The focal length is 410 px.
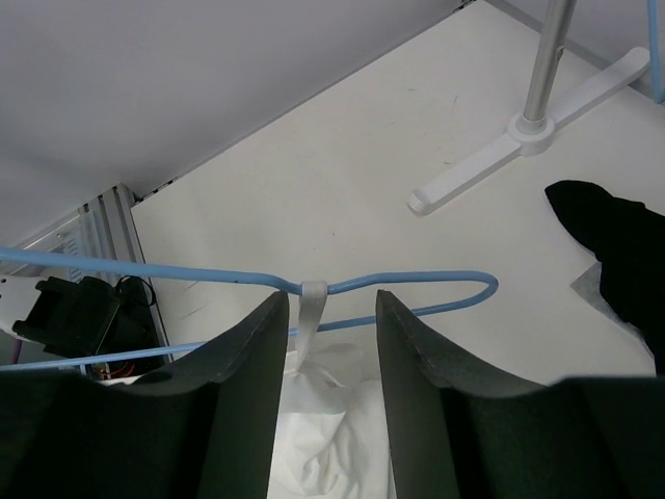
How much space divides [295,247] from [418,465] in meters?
0.488

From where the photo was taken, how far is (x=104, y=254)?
25.33 inches

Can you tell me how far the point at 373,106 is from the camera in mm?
643

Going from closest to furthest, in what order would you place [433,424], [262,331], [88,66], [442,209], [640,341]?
[433,424] < [262,331] < [640,341] < [442,209] < [88,66]

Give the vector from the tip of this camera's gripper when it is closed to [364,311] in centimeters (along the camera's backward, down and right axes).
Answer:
(-33.7, 5.0, 3.8)

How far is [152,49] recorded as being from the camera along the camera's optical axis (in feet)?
1.896

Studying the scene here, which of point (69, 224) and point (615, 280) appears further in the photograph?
point (69, 224)

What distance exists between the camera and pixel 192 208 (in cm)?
64.1

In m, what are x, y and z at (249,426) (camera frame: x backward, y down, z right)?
(-0.085, 0.036, -0.018)

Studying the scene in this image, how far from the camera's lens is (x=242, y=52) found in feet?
2.102

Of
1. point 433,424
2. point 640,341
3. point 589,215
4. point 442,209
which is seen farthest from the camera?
point 442,209

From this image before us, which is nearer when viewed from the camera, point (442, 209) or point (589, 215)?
point (589, 215)

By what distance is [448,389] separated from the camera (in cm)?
6.4

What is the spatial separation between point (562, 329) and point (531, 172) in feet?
0.681

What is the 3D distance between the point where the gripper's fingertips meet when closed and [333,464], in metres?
0.303

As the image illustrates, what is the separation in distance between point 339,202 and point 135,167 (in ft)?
1.272

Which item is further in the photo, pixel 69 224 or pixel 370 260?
pixel 69 224

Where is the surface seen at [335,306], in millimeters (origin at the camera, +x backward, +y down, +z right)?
(-499, 63, 2)

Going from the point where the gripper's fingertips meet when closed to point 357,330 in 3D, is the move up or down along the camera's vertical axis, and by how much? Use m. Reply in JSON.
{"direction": "down", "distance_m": 0.071}

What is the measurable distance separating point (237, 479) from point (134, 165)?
0.732m

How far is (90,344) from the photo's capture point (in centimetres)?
42.9

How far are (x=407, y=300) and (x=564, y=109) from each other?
328 mm

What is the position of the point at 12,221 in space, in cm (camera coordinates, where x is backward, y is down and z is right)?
(-67.6, -5.5, -54.0)

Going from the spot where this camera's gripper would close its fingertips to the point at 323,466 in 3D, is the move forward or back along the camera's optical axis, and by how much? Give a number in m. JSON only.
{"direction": "forward", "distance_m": 0.239}

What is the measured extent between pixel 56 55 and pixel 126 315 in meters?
0.356

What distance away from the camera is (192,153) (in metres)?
0.736

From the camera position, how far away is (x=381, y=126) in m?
0.618
